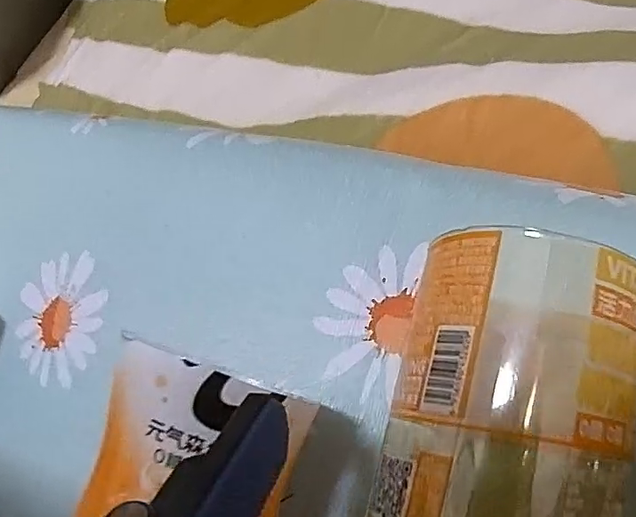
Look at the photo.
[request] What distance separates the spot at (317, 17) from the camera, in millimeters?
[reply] 460 millimeters
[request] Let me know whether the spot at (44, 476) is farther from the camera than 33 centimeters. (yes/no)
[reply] no
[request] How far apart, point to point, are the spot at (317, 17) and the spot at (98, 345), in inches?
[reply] 14.2 inches
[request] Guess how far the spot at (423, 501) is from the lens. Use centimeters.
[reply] 9.8 centimeters
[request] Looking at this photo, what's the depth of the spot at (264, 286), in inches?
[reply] 7.5 inches
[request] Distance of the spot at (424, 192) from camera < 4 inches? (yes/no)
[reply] no
